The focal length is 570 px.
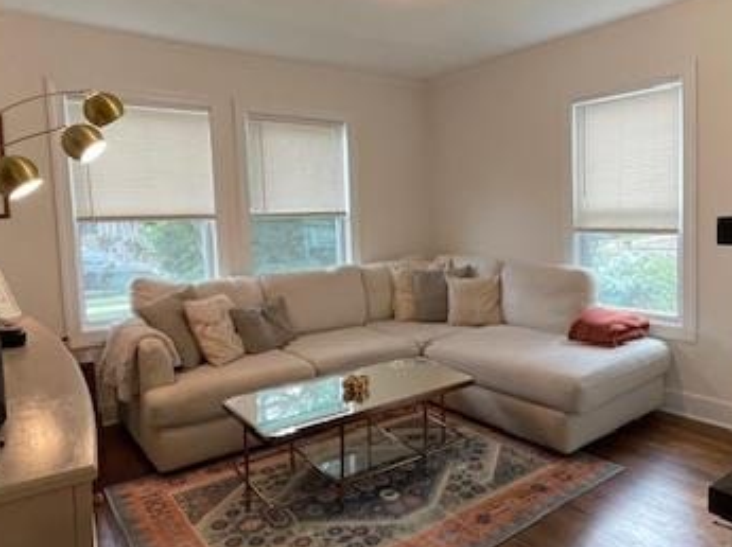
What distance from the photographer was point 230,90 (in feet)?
13.3

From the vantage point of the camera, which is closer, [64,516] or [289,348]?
[64,516]

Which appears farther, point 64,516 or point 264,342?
point 264,342

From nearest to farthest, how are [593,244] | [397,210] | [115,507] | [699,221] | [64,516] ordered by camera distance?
[64,516]
[115,507]
[699,221]
[593,244]
[397,210]

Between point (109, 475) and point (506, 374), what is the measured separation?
2128 millimetres

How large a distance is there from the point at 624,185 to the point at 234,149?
2681 mm

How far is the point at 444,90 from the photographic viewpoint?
485cm

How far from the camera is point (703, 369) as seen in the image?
3.28 meters

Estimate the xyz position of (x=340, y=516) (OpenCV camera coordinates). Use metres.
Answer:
(-0.09, 1.03, 2.47)

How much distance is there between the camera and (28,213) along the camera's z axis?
11.4 ft

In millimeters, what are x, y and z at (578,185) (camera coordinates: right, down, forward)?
(1501, -622, 3875)

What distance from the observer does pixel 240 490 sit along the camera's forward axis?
108 inches

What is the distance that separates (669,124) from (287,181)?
2664 millimetres

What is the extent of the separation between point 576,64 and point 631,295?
1623mm

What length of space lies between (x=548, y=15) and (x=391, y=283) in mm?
2202

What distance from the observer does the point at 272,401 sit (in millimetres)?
2781

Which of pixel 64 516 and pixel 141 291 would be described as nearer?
pixel 64 516

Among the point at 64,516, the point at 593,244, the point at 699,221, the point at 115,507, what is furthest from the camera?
the point at 593,244

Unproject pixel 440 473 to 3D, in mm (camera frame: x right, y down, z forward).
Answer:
(376, 974, 2791)

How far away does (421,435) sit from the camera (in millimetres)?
3219

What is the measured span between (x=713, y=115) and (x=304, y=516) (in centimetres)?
302

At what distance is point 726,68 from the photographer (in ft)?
9.80

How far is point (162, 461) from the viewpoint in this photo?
117 inches
